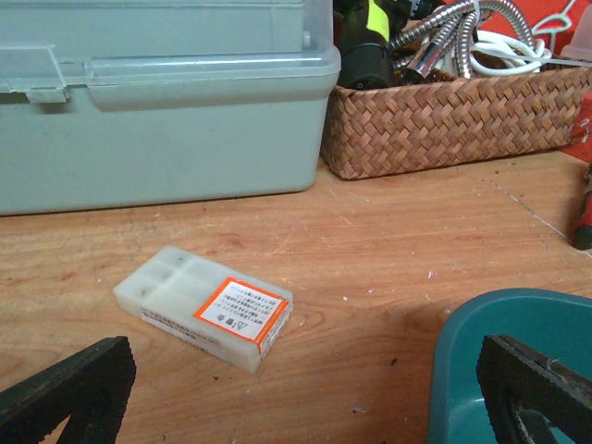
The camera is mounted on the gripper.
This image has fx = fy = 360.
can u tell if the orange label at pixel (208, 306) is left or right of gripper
left

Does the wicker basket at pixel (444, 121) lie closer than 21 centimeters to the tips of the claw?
No.

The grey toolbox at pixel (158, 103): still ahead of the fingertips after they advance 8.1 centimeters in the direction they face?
Yes.

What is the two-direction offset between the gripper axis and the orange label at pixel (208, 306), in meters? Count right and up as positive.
[-0.055, -0.057]

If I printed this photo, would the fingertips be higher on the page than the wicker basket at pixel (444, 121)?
No.

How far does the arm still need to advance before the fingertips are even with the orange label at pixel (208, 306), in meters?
0.092

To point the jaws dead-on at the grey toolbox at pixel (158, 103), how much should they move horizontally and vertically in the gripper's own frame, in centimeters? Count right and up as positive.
[-10.0, 4.2]

